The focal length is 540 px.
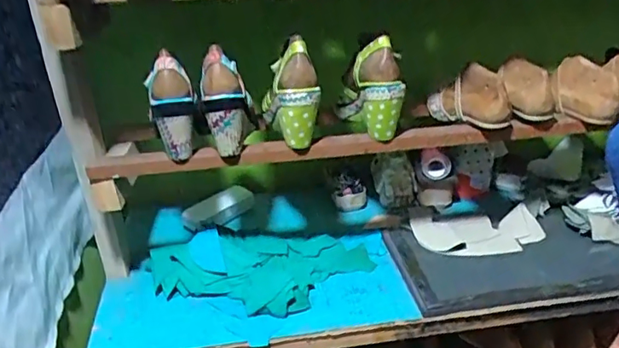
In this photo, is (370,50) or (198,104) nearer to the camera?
(198,104)

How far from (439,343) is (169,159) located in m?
0.596

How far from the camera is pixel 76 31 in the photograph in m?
0.647

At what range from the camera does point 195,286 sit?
0.872 meters

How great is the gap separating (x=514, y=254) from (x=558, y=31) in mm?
390

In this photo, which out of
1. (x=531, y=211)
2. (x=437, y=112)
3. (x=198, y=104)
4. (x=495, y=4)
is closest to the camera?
(x=198, y=104)

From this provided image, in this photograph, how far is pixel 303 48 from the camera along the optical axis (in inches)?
32.20

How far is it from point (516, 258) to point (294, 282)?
39.9 centimetres

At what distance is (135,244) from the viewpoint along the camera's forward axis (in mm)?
950

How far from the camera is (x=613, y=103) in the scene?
0.866 metres

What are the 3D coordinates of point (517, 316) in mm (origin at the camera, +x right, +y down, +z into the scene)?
(339, 231, 884)

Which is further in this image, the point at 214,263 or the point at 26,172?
the point at 214,263

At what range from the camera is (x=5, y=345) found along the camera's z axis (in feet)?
2.036

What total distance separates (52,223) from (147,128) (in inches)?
7.94

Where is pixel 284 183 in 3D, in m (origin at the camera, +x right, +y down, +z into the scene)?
(-0.050, 0.020, 1.081)

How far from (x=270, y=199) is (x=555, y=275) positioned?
1.759 feet

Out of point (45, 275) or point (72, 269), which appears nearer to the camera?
point (45, 275)

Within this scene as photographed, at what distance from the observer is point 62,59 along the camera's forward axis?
682mm

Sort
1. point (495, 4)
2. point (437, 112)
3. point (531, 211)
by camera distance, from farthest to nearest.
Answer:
1. point (531, 211)
2. point (437, 112)
3. point (495, 4)

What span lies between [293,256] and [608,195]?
627mm

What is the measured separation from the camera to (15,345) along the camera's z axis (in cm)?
64.2

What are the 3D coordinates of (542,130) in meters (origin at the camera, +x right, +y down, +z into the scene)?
(0.384, -0.071, 0.895)

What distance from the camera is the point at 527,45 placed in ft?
2.959
